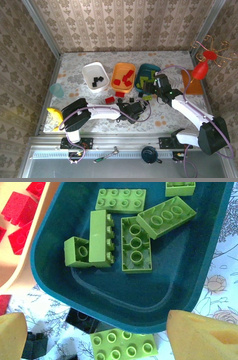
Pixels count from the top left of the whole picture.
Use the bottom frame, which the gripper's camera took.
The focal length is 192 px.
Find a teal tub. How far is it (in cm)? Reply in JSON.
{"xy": [181, 266], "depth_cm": 21.1}
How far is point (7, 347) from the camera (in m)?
0.075
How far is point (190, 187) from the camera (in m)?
0.214
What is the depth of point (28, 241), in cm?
20.6
